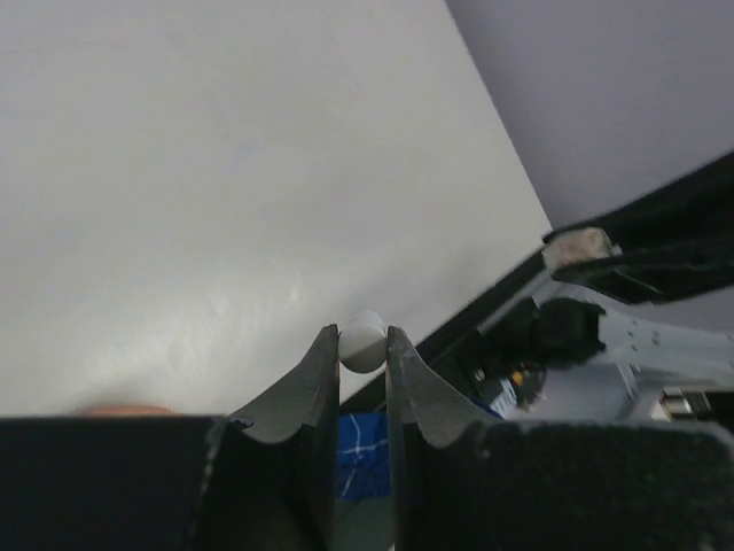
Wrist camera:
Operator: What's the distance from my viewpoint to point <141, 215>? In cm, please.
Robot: ~42.8 centimeters
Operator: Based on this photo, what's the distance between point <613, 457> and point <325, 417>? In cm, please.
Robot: ~5.6 centimeters
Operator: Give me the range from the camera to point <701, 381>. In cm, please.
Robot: ~52.9 centimeters
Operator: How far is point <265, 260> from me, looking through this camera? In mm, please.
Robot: ~491 millimeters
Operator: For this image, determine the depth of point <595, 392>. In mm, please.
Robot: ~783 millimeters
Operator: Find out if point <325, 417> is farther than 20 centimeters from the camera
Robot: no
